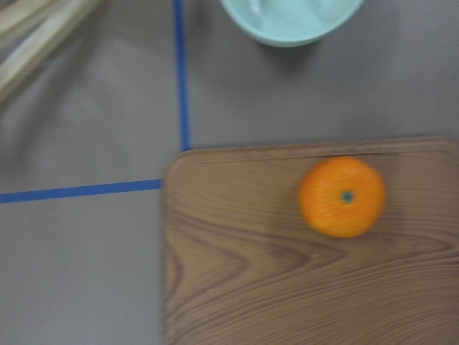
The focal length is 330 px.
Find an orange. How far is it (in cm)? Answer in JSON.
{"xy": [343, 190], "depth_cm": 25.7}
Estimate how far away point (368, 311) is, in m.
0.269
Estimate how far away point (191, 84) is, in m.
0.279
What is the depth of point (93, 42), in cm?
28.1
